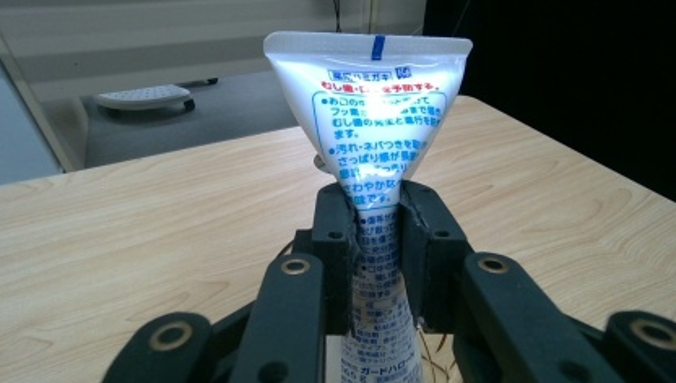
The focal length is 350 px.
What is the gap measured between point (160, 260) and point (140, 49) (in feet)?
3.701

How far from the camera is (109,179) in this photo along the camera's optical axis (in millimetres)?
320

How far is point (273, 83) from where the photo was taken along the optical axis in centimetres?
208.8

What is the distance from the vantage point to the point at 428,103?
0.349ft

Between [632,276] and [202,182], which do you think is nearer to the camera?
[632,276]

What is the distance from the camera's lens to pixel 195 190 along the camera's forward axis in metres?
0.311

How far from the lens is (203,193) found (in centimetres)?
30.8

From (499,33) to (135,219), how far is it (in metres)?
1.317

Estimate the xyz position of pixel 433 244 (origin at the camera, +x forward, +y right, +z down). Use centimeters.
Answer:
(7.6, 2.0, 1.1)

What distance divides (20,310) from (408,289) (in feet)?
0.818

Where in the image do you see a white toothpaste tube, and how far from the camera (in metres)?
(371, 119), 0.101 metres

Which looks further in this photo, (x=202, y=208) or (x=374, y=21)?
(x=374, y=21)

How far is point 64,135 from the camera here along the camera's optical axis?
123.1 centimetres

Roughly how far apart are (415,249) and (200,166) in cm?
30.0

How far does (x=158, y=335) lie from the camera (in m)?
0.058

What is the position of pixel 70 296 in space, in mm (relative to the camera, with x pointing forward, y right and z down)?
(223, -170, 67)

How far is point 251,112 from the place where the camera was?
1.782 metres

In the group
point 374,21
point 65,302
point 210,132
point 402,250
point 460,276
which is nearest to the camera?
point 460,276
